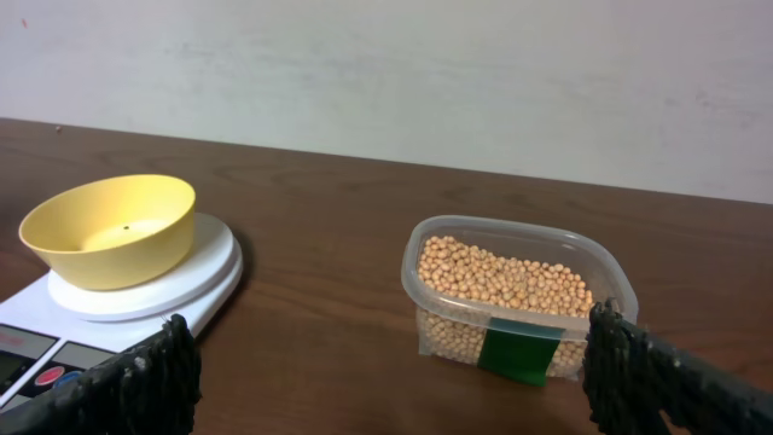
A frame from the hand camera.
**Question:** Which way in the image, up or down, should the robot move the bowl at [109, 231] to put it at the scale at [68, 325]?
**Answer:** down

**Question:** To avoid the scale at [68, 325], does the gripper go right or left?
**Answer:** right

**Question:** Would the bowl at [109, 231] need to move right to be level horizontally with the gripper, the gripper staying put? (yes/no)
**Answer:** yes

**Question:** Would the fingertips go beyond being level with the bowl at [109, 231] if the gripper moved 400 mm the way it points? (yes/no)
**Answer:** yes

